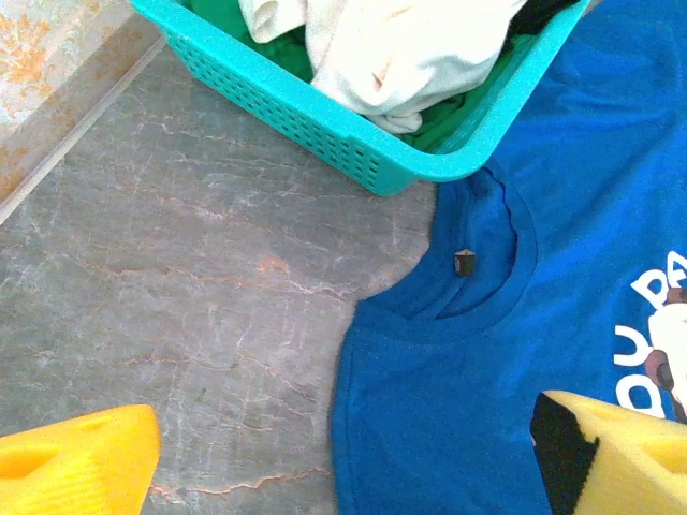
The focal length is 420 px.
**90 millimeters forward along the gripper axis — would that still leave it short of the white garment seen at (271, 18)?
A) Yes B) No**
A

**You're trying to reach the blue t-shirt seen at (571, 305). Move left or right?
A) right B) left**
A

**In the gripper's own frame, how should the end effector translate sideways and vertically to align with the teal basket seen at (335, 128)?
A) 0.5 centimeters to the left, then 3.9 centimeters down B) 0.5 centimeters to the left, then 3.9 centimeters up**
B

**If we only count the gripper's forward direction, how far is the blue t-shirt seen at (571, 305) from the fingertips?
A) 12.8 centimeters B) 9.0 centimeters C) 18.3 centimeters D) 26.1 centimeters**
C

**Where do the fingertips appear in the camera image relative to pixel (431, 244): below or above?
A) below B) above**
A

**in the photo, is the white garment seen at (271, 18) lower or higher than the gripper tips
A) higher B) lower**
A

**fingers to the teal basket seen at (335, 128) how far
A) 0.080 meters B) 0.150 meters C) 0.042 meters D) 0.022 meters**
B

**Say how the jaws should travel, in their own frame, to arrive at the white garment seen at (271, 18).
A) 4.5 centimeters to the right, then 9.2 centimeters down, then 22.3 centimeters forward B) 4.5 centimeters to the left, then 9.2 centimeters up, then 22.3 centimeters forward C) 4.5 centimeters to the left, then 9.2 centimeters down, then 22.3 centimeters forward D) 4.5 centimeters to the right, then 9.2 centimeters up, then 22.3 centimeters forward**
B

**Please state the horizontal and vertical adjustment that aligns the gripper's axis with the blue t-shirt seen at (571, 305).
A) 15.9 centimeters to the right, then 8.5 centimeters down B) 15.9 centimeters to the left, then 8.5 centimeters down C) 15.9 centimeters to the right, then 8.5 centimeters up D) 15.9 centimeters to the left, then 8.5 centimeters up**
A

